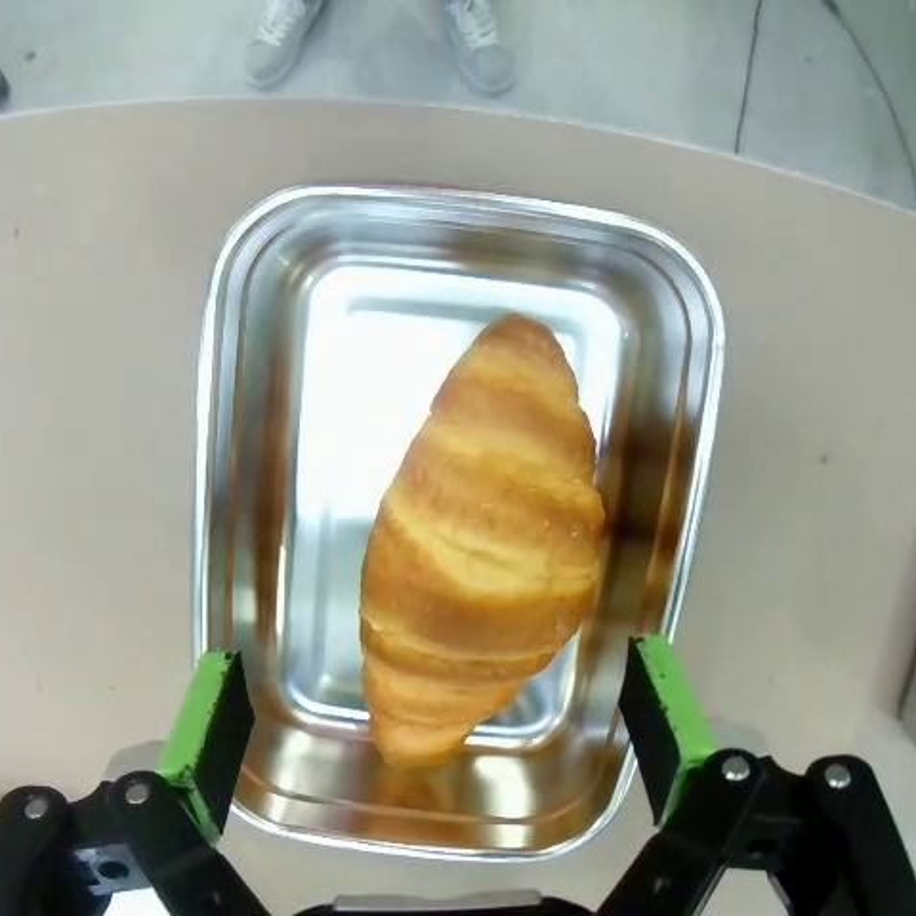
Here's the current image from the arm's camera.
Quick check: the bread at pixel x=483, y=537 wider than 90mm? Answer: No.
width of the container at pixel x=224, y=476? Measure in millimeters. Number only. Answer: 127
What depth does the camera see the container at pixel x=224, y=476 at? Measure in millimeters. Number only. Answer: 174
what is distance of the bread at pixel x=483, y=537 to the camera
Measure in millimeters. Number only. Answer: 175
